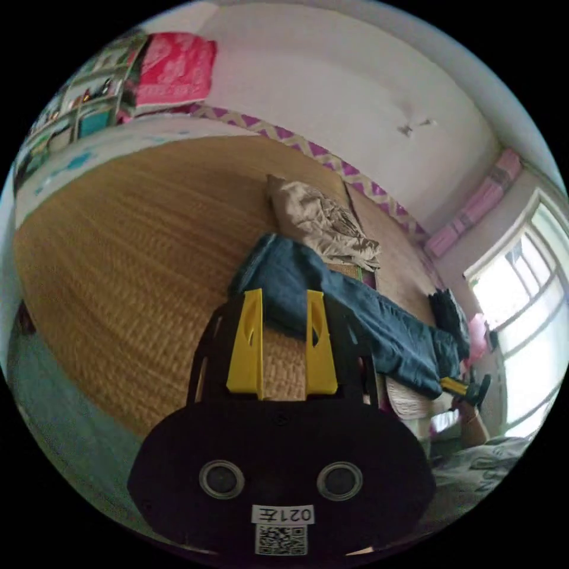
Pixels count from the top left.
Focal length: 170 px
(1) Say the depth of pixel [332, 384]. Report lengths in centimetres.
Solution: 6.3 cm
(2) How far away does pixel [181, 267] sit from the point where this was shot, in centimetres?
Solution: 23.9 cm
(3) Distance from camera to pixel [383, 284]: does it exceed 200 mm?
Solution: Yes
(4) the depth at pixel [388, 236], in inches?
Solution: 41.5 in
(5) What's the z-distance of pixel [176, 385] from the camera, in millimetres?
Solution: 154 mm
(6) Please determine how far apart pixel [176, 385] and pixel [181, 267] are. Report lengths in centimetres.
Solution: 17.6 cm
